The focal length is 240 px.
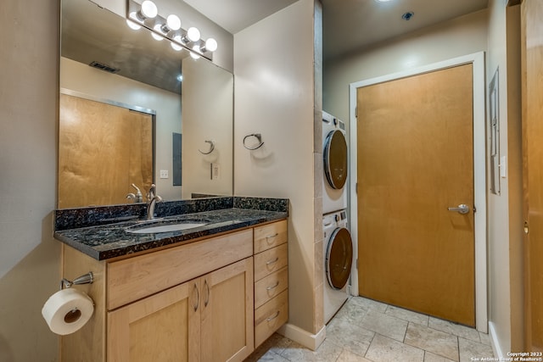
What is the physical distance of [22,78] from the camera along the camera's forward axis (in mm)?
1122

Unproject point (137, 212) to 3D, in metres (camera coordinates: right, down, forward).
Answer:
(-0.85, 0.20, 1.53)

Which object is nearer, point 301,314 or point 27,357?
point 27,357

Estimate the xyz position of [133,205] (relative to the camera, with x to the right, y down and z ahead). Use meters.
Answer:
(-0.86, 0.15, 1.51)

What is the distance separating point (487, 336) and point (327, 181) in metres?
1.65

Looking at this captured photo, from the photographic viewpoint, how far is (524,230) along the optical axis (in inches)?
47.3

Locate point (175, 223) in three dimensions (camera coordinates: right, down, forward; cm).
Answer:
(-62, 27, 156)

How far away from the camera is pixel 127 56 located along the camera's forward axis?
1.55 m

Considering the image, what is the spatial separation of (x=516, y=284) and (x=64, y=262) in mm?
2313

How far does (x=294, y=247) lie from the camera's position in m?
1.78

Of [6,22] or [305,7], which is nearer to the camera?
[6,22]

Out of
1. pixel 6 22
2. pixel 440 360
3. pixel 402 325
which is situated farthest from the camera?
pixel 402 325

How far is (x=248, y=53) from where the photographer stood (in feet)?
6.76

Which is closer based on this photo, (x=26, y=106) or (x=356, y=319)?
(x=26, y=106)

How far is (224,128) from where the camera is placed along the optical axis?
2.11 metres

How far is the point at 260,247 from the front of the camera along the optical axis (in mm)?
1551

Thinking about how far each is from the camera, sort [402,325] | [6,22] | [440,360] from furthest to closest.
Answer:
[402,325], [440,360], [6,22]

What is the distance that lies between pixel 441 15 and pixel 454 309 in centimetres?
238

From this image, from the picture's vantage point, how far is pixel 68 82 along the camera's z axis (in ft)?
4.17

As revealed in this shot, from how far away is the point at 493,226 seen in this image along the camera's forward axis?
66.4 inches

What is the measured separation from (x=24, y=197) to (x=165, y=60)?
1191mm

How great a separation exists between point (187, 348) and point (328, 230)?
1.24m

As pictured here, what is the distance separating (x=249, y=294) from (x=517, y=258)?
4.75ft
